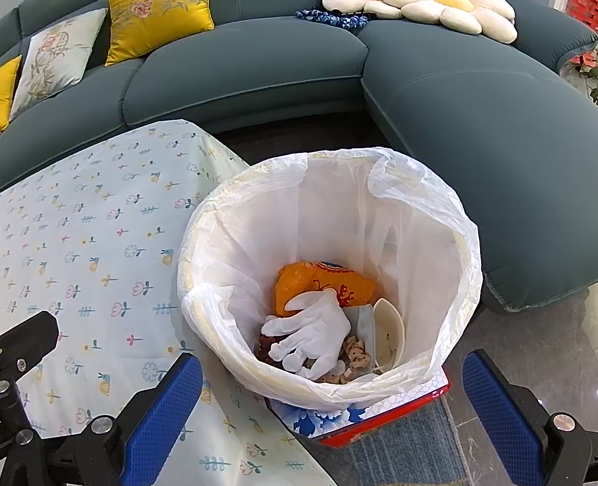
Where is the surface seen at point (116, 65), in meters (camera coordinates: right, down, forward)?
(-0.668, -0.641, 0.900)

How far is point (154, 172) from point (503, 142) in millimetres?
537

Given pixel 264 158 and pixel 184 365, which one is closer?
pixel 184 365

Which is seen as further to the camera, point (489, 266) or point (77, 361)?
point (489, 266)

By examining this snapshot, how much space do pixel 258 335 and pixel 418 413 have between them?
40.8cm

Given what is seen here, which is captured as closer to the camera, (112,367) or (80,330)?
(112,367)

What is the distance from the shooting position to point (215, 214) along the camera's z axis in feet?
0.976

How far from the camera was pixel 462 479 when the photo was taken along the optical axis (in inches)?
18.18

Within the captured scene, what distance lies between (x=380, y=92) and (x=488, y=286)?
531 mm

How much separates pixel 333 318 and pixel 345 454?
359 millimetres

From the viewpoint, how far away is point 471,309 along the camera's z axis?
8.44 inches

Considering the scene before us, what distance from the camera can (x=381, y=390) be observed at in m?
0.186

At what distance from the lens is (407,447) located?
527 mm

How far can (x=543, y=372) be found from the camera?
58.2cm

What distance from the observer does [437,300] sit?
287mm

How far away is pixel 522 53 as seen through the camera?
2.494 ft

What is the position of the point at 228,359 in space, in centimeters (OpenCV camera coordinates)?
(-4.9, 7.7, 20.5)

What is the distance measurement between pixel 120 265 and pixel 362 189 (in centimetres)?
27.1

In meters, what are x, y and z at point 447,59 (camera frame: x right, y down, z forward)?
(0.357, -0.471, 0.658)

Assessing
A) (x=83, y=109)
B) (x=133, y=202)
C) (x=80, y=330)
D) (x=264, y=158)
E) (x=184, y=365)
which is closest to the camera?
(x=184, y=365)

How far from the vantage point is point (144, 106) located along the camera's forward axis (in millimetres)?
756

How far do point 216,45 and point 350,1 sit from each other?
1.884ft

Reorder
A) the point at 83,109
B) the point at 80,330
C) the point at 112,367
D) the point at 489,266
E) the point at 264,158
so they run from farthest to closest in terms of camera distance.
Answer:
the point at 264,158, the point at 83,109, the point at 489,266, the point at 80,330, the point at 112,367
